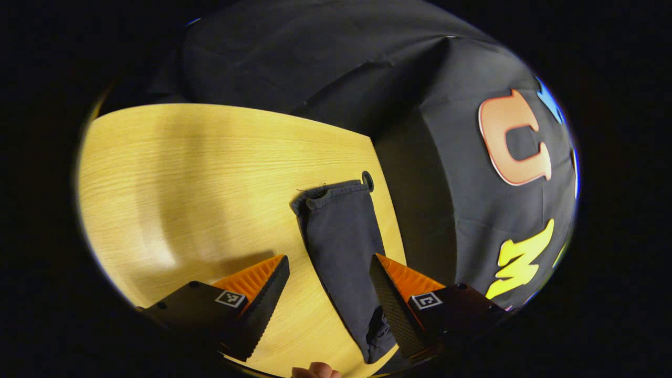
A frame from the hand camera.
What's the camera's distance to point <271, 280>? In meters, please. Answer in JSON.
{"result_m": 0.09}
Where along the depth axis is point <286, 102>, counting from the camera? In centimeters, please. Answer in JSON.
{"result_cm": 50}
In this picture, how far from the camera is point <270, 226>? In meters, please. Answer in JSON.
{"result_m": 0.15}
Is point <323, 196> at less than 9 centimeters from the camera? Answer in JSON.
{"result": false}
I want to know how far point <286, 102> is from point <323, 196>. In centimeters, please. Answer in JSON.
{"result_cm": 49}
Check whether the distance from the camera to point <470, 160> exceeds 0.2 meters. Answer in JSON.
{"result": true}
